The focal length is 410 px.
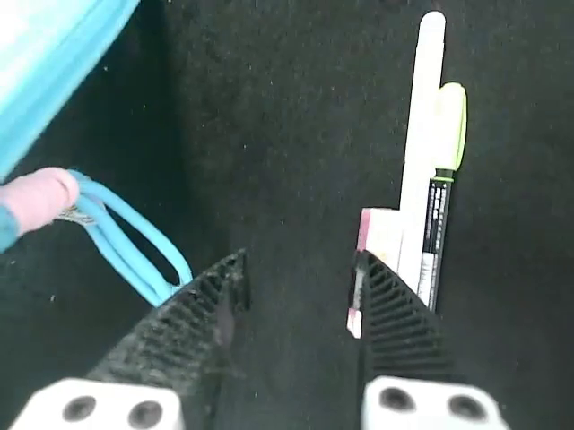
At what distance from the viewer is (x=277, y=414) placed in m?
0.204

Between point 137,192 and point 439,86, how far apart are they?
0.158 meters

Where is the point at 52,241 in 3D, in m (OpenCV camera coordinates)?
(-0.113, 0.015, 0.200)

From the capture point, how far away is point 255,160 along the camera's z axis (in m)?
0.201

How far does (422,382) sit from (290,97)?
15.2cm

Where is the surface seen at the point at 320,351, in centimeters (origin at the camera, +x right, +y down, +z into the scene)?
(1.9, 7.0, 20.3)

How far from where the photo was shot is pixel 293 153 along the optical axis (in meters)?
0.202

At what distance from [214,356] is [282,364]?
118 mm

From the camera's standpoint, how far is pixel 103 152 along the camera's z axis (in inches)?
7.88

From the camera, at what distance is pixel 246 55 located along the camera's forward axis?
20.1cm

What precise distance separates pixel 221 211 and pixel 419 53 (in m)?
0.124

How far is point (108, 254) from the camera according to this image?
196 millimetres

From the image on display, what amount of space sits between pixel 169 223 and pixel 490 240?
0.160 meters

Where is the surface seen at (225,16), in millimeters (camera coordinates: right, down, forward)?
(-28, -96, 200)

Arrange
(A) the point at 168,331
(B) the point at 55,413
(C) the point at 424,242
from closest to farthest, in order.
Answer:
1. (B) the point at 55,413
2. (A) the point at 168,331
3. (C) the point at 424,242

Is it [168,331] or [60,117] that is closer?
[168,331]

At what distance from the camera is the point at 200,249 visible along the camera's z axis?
202 millimetres

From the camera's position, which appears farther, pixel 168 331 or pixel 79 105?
pixel 79 105

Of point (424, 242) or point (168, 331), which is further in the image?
point (424, 242)

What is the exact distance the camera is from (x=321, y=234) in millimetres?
202

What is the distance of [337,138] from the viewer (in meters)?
0.202

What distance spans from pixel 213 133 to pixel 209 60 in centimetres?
3.6

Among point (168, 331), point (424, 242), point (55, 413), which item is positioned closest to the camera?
point (55, 413)
